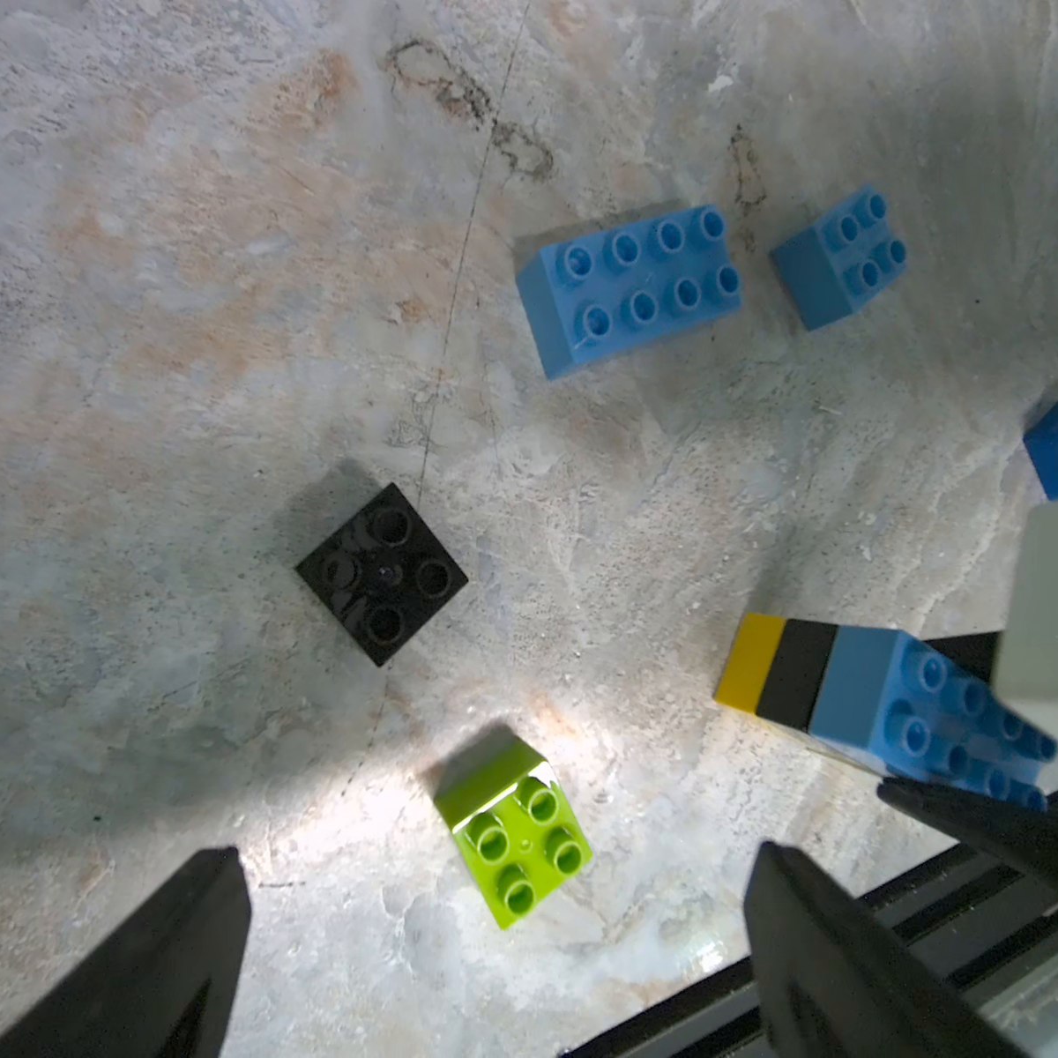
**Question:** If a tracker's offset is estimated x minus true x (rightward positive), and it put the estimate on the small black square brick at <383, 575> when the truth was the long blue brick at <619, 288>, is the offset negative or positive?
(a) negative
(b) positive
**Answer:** a

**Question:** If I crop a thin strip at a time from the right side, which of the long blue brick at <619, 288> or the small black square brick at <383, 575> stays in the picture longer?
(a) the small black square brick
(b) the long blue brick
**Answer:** a

